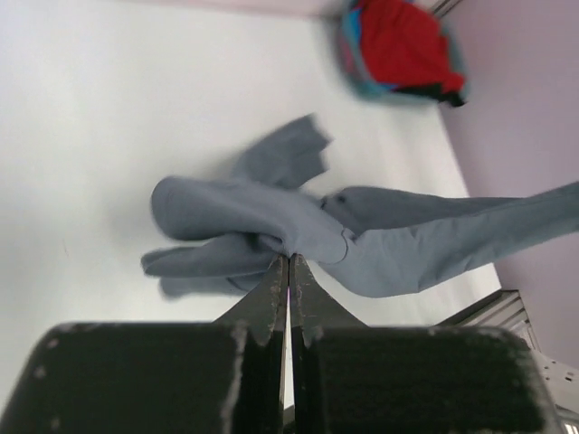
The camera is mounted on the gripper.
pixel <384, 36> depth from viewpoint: 73.7 centimetres
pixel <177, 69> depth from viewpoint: 58.4 centimetres
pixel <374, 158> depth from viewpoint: 74.8 centimetres
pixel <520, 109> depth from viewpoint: 78.6 centimetres
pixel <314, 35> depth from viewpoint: 75.2 centimetres
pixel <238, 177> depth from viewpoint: 57.2 centimetres
